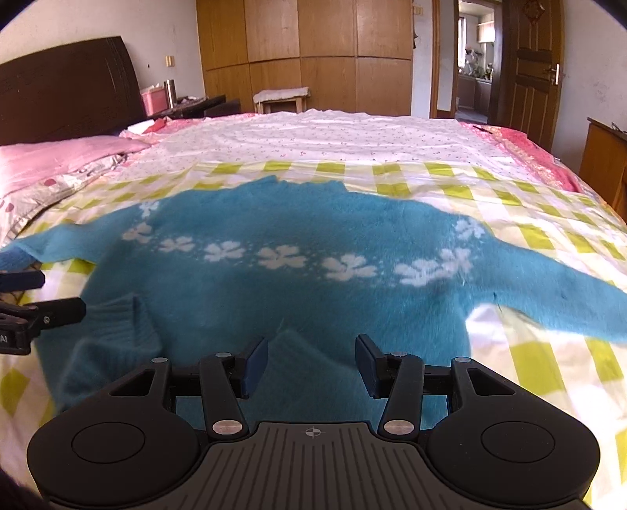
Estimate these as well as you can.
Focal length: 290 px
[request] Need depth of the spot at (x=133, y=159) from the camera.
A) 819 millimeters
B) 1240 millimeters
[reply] A) 819 millimeters
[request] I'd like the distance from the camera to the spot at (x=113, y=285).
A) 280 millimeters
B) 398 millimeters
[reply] A) 280 millimeters
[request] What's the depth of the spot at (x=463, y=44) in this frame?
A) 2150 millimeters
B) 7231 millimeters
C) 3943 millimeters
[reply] C) 3943 millimeters
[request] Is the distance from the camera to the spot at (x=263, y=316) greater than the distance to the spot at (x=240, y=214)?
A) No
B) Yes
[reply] A) No
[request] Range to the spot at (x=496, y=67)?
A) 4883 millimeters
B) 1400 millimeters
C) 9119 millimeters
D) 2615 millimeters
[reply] D) 2615 millimeters
